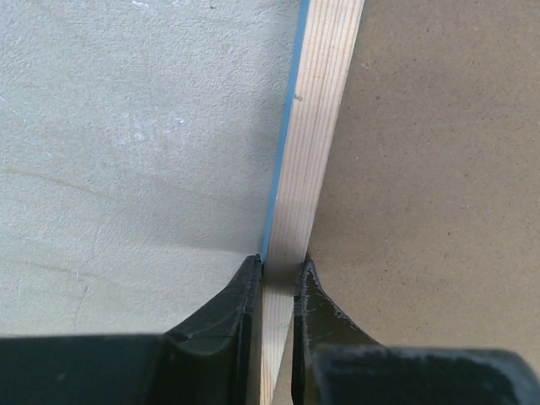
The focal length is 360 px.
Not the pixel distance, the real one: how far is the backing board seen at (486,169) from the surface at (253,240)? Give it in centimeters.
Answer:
I'd say 9.8 centimeters.
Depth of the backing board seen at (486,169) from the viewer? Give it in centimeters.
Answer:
About 13.6 centimeters from the camera.
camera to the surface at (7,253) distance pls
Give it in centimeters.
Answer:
The camera is 15.6 centimeters from the surface at (7,253).
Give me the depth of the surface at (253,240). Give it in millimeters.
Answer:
It's roughly 154 millimeters from the lens.
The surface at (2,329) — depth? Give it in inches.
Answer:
7.1 inches.
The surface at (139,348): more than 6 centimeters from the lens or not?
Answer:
No.
